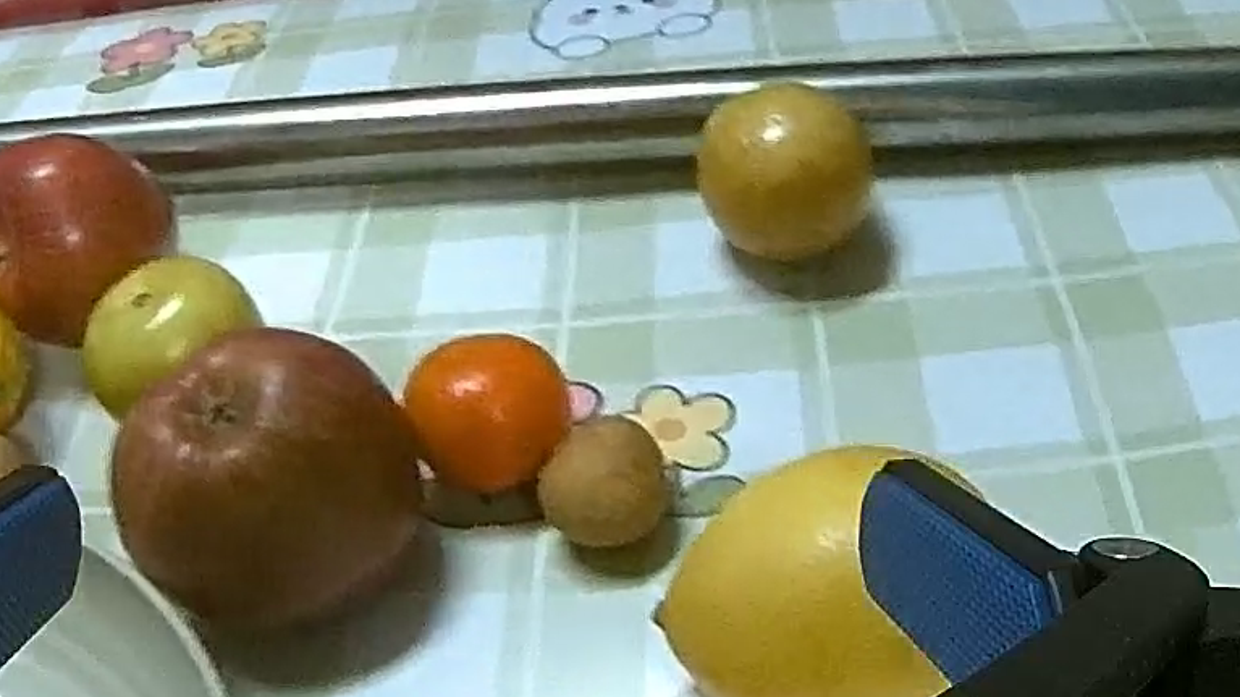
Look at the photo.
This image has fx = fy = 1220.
Query: Could a parallel gripper set to 2.3 cm close around the yellow-brown fruit seen at (781, 172)?
(a) Yes (b) No
Result: (b)
Query: Which is the more distant of the dark apple seen at (269, 476) and the lemon seen at (792, 597)?
(a) the lemon (b) the dark apple
Result: (b)
